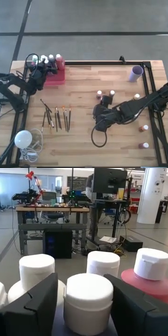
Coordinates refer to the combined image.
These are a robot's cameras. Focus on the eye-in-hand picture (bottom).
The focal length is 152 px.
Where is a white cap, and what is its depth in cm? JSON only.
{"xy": [88, 290], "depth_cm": 7.8}
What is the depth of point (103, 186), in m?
2.657
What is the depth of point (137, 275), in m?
0.143
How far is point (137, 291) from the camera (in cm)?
7.6
